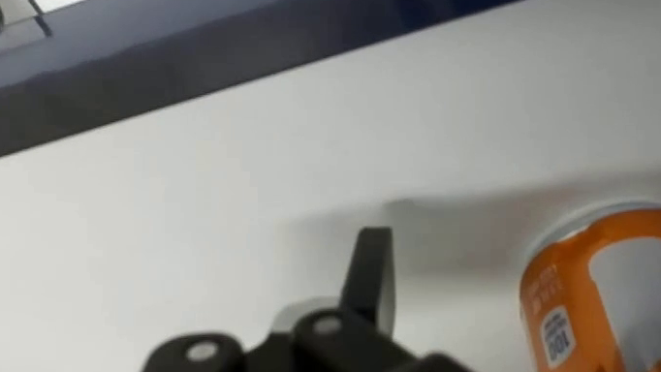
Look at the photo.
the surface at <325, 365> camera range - 107 mm
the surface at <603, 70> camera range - 144 mm
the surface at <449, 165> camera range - 162 mm
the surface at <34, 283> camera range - 190 mm
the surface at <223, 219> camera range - 174 mm
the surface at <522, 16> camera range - 139 mm
